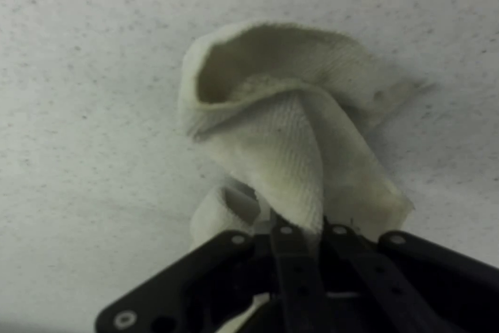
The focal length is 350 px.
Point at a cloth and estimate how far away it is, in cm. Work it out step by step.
Pixel: (287, 90)
Opposite edges: (297, 25), (304, 232)
Size in pixels = sqrt((304 - 297)^2 + (232 - 25)^2) = 207 px
Actual size ≈ 8.2 cm
Distance from the camera = focal length * actual size / size in pixels = 350 * 8.2 / 207 = 13.9 cm
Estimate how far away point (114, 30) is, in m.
0.162
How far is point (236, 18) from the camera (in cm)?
15.6
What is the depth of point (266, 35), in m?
0.139
